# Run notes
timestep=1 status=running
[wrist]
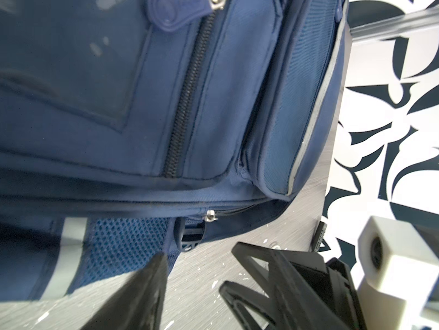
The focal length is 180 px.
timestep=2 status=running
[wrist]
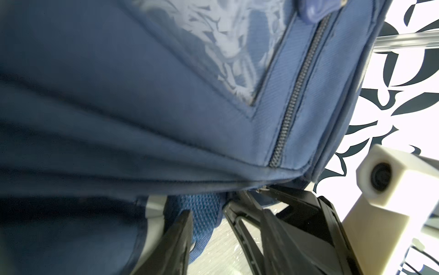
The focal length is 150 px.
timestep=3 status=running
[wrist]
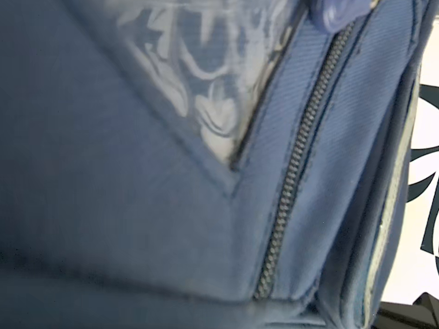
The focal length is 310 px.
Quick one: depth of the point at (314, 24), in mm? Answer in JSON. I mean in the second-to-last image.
{"answer_mm": 89}
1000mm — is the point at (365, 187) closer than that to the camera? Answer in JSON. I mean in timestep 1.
{"answer": true}
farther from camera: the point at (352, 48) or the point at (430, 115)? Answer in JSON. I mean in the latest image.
{"answer": "point at (430, 115)"}
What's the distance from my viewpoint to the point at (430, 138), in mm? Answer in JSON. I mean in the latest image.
{"answer_mm": 715}
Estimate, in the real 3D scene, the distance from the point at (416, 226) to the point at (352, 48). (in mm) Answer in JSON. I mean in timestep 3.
{"answer_mm": 758}
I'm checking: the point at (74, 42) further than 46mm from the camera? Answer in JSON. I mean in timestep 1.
{"answer": true}
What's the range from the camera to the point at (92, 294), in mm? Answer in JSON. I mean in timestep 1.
{"answer_mm": 151}
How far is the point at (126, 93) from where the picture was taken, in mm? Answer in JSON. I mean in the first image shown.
{"answer_mm": 73}
